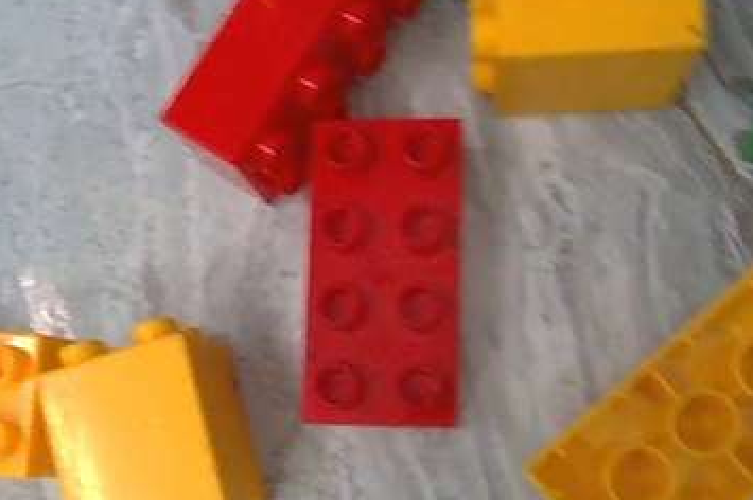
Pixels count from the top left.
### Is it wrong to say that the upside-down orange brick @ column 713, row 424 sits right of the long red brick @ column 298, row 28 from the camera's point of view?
No

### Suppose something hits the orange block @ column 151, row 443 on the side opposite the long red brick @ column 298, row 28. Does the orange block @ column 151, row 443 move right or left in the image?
Right

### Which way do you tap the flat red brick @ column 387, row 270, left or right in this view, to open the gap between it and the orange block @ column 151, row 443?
Right

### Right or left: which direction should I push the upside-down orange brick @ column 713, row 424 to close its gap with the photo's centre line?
Left

